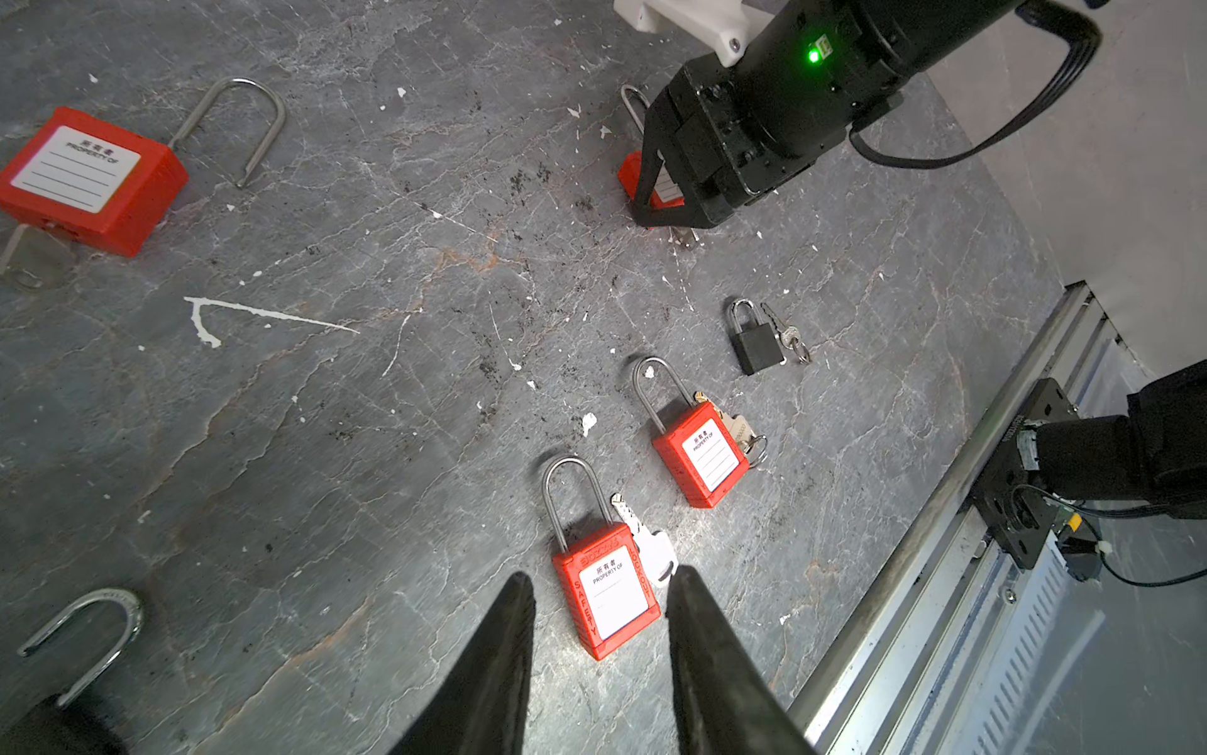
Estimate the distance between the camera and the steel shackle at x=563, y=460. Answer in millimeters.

223

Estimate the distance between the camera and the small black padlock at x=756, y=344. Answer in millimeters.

293

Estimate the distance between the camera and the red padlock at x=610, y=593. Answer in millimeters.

204

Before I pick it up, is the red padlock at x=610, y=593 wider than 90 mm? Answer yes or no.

no

